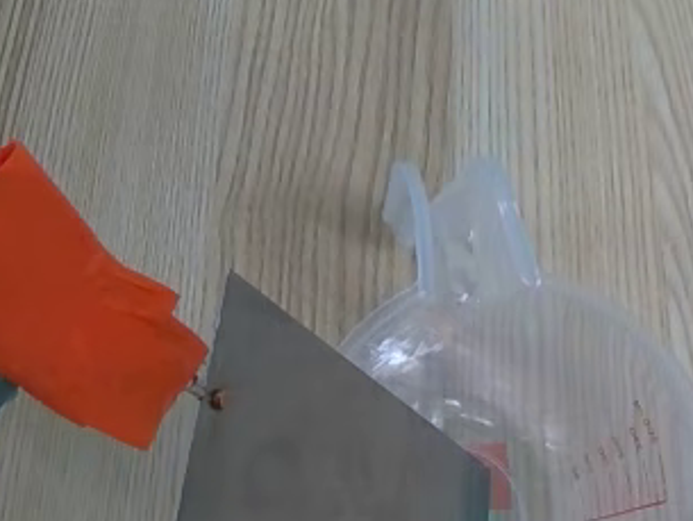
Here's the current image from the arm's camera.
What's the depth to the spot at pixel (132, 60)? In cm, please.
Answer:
~32.9 centimetres
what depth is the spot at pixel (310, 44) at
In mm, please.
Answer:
~335 millimetres
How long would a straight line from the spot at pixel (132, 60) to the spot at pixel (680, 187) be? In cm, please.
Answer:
~20.4 centimetres
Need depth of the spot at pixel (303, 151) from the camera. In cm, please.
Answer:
~31.7 centimetres
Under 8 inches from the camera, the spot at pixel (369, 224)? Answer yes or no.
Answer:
no
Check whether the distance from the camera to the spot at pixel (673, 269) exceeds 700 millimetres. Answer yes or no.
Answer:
no
